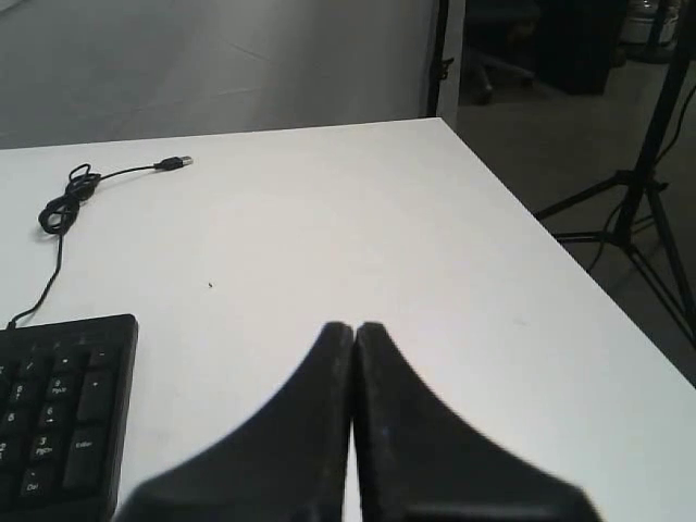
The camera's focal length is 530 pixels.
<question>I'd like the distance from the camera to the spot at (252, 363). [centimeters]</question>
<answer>32.5 cm</answer>
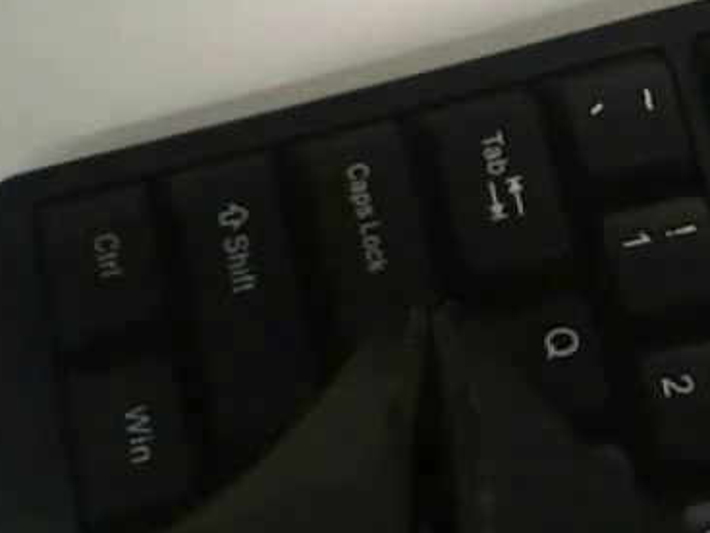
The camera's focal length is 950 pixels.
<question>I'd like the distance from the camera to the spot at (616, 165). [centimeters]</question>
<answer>12.8 cm</answer>
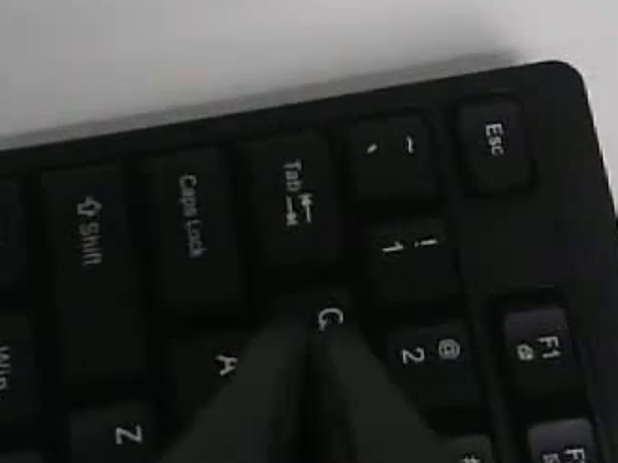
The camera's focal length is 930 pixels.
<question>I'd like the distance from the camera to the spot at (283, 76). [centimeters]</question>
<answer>18.9 cm</answer>
